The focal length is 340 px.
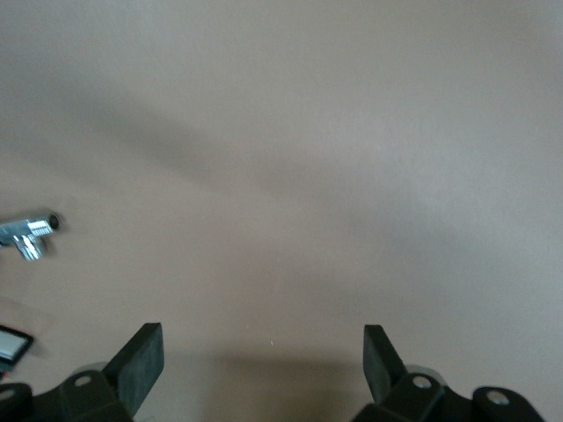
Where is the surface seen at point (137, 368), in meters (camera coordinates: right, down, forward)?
(-0.054, 0.057, 0.125)

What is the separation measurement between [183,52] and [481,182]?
0.305 metres

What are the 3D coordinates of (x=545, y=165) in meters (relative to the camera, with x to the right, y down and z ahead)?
(0.264, -0.050, 0.341)

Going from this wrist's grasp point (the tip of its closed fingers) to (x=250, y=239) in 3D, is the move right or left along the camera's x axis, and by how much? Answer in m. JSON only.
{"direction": "left", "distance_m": 0.023}

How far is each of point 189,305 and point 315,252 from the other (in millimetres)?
143

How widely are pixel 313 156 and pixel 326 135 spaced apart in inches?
0.88

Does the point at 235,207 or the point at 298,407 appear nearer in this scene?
the point at 235,207

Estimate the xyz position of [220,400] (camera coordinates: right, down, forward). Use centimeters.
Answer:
(-7.6, 22.2, 40.4)

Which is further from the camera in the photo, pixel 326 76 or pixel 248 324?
pixel 248 324

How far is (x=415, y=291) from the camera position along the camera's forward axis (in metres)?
0.378

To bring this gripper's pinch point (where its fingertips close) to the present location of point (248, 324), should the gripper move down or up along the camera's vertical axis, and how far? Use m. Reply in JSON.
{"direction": "down", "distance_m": 0.058}

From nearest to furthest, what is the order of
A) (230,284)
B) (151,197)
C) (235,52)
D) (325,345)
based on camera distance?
1. (235,52)
2. (151,197)
3. (230,284)
4. (325,345)

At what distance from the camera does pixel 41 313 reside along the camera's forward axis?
0.343 m

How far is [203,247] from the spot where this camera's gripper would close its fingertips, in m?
0.187

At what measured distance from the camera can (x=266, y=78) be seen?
0.950 feet

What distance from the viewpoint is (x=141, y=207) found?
31.6cm

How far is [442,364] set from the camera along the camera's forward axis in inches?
16.49

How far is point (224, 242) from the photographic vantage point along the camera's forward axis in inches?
13.23

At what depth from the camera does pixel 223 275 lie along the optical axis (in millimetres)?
348

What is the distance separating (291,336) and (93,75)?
12.52 inches

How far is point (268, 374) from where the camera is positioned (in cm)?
39.8

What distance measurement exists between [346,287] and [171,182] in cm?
20.9

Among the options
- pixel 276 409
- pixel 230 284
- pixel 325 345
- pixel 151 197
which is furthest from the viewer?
pixel 276 409

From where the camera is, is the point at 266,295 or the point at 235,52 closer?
the point at 235,52

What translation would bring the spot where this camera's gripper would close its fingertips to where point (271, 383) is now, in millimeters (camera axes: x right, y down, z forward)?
(-5, 139, 239)

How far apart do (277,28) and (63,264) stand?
0.963ft

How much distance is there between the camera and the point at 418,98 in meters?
0.307
